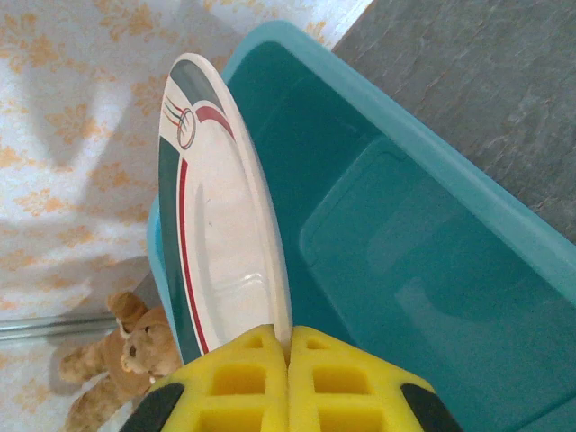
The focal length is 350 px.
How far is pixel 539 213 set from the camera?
27.1 centimetres

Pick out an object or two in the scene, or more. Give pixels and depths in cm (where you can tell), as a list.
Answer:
- white plate (216, 215)
- teal plastic bin (423, 252): 32.9 cm

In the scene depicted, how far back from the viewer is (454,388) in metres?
0.298

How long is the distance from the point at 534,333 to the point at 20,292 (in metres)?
0.732

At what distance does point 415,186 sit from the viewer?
0.342 meters

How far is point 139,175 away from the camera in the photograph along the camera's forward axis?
49.1 cm

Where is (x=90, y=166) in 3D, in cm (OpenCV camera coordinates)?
(-25.8, -5.9, 44.7)

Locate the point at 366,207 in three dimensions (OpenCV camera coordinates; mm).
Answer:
(80, -6, 376)

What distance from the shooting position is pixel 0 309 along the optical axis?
618 mm

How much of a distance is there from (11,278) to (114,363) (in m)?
0.217

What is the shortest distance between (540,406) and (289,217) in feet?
0.894

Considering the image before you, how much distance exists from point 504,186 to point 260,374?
0.953 feet

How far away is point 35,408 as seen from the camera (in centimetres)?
62.3

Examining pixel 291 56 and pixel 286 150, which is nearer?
pixel 291 56

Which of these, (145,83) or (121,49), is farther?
(145,83)

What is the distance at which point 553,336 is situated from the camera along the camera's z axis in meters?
0.257

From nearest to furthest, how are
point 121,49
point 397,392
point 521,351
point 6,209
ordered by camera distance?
point 397,392 < point 521,351 < point 121,49 < point 6,209

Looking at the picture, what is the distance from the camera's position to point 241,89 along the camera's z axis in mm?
277
